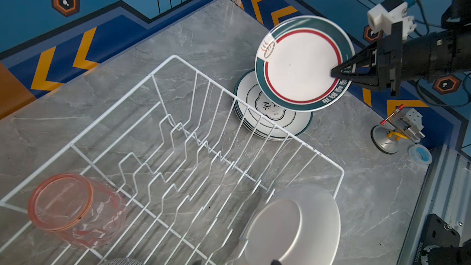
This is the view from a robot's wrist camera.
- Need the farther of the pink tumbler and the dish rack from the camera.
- The dish rack
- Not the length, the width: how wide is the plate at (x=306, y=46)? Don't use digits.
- Fifteen centimetres
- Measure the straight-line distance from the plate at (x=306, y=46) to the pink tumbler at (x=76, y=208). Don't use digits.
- Forty-three centimetres
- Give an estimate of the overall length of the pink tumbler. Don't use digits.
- Twelve centimetres
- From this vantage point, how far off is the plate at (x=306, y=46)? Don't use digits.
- Thirty-nine centimetres
